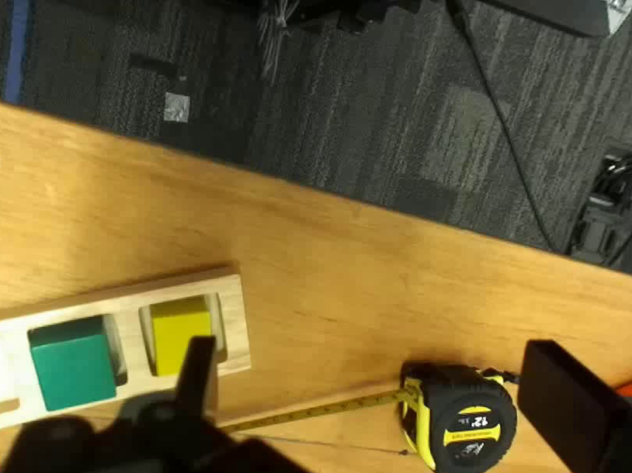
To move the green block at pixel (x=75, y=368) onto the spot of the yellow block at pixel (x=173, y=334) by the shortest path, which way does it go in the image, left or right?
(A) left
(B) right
B
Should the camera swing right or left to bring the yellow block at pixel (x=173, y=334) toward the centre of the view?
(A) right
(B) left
B
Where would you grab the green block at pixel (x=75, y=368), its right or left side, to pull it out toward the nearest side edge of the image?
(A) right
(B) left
B
